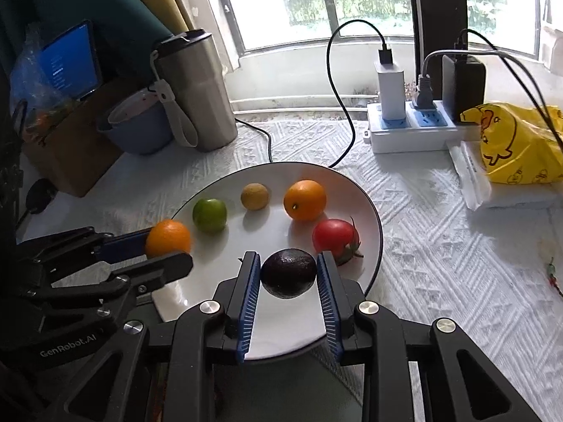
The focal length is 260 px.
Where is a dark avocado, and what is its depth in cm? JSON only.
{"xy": [289, 273], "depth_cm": 10.9}
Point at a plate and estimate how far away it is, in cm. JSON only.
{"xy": [274, 328], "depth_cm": 15.1}
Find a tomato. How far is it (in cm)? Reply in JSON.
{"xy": [335, 237], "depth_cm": 16.4}
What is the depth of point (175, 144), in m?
0.396
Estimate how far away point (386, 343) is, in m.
0.060
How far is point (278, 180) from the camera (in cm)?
24.2
